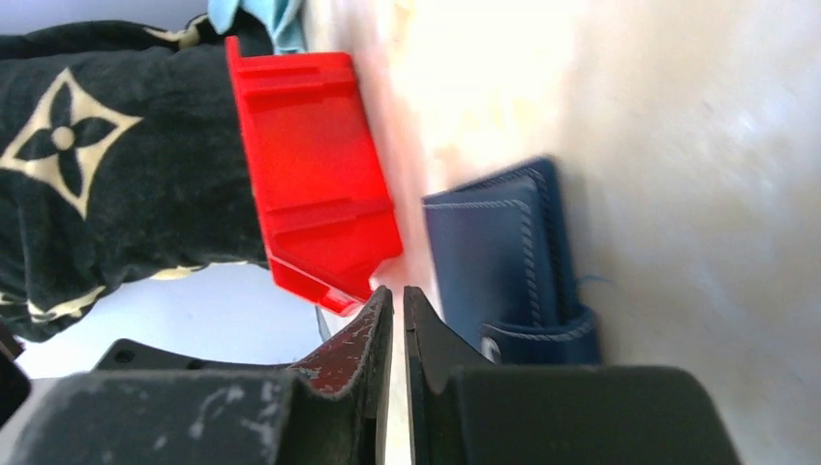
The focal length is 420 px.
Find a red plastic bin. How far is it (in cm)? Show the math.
Location: (318, 181)
Opposite edges: (252, 183), (377, 157)
Size in pixels = sqrt((377 - 252)^2 + (183 - 157)^2) = 128 px
Actual size: about 8.0 cm
Depth = focal length * actual size / size in pixels = 420 * 8.0 / 128 = 26.2 cm
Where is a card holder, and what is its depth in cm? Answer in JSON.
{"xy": [514, 312], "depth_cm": 12.3}
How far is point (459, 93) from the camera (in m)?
0.160
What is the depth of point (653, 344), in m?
0.098
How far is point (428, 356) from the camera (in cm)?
8.3
